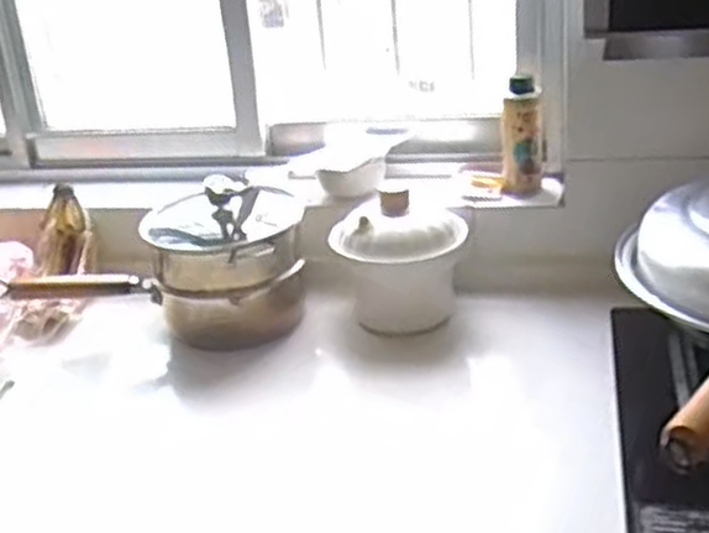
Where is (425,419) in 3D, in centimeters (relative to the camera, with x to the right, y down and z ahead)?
(9.7, 20.9, 126.9)

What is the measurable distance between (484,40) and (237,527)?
822mm

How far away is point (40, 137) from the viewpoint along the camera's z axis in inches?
62.29

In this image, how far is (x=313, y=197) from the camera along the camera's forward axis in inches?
56.80

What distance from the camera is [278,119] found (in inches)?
58.16

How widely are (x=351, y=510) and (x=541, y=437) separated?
0.914 ft

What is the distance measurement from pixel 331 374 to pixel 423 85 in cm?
49.6

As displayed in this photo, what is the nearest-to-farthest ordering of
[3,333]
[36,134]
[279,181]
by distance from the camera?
1. [3,333]
2. [279,181]
3. [36,134]

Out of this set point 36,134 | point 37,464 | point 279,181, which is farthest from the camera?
point 36,134

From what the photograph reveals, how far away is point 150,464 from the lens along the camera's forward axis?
1.257m

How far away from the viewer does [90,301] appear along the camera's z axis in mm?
1341

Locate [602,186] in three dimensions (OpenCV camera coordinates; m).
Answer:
(0.335, -0.109, 1.246)

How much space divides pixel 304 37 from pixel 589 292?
1.936 feet

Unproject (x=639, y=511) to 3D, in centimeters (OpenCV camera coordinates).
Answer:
(25.8, 22.1, 84.7)

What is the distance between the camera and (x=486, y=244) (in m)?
1.298

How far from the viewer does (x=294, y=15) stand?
1416 mm

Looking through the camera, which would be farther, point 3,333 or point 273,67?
point 273,67

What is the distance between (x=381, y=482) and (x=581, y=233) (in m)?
0.438

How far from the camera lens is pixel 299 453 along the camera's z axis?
1286 mm

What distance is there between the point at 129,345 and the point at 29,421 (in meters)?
0.238

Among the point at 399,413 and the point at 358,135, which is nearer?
the point at 399,413

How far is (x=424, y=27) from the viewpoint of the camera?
1.462 metres
